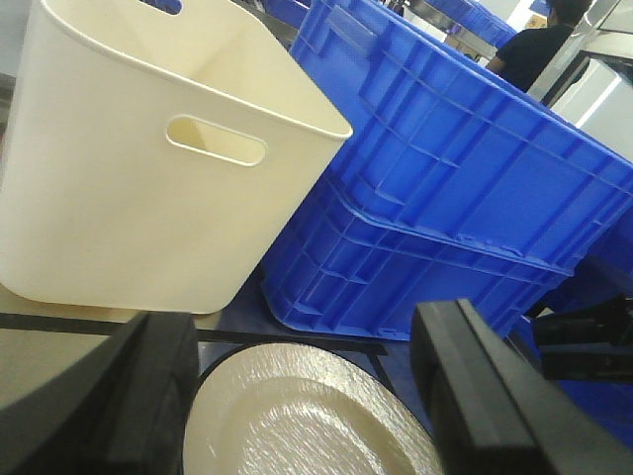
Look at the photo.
[INFO] depth at point (362, 79): 49.3 centimeters.
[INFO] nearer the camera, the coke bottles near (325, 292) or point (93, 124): No coke bottles in this image.
[INFO] point (559, 326) camera distance: 37.6 centimeters.
